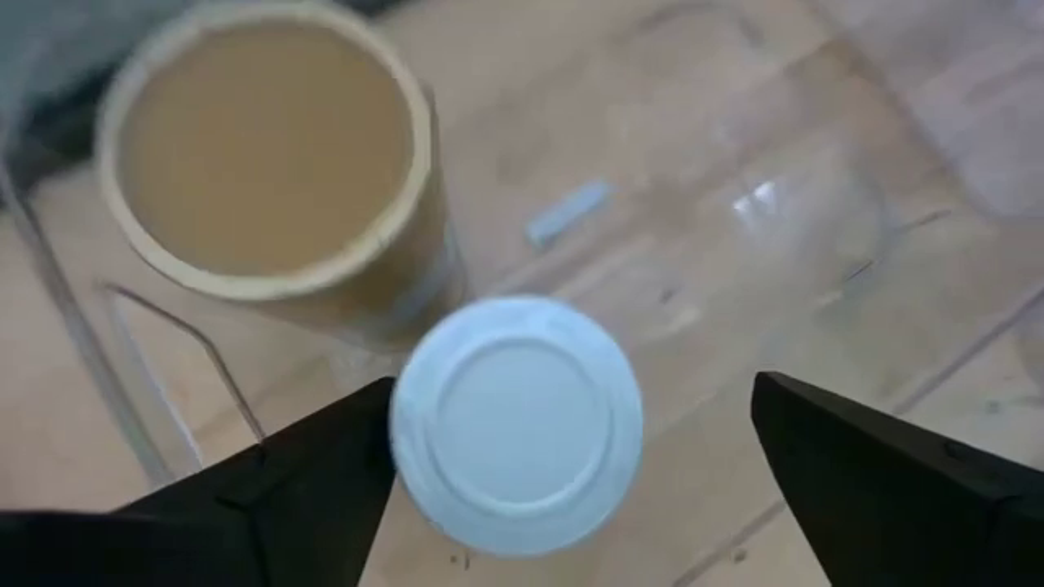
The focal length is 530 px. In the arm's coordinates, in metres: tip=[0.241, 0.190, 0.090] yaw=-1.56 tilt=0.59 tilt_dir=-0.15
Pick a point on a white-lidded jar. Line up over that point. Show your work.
White-lidded jar: at (514, 419)
Spot straight below the gripper: (575, 390)
Error right in the picture ≈ -0.015 m
Error up in the picture ≈ -0.006 m
Picture right, in the arm's axes = (cos(yaw), sin(yaw)) = (cos(-1.56), sin(-1.56)) = (0.011, -1.000)
Picture up, in the arm's axes = (-sin(yaw), cos(yaw)) = (1.000, 0.011)
Move = error right × picture right + error up × picture up = -0.015 × (0.011, -1.000) + (-0.006) × (1.000, 0.011) = (-0.006, 0.015) m
New position = tip + move = (0.241, 0.190) + (-0.006, 0.015) = (0.235, 0.205) m
Length of the move = √((-0.006)² + 0.015²) = 0.016 m
Lined up before the move (within 0.02 m)? 0.016 < 0.02, so yes
